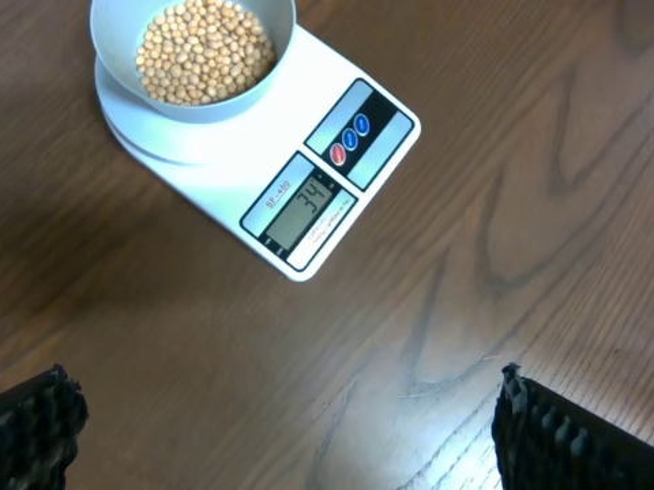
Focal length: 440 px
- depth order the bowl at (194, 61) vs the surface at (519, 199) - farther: The surface at (519, 199).
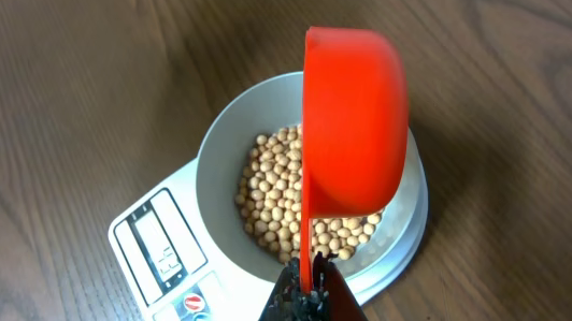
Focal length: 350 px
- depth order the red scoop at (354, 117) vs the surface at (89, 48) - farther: The surface at (89, 48).
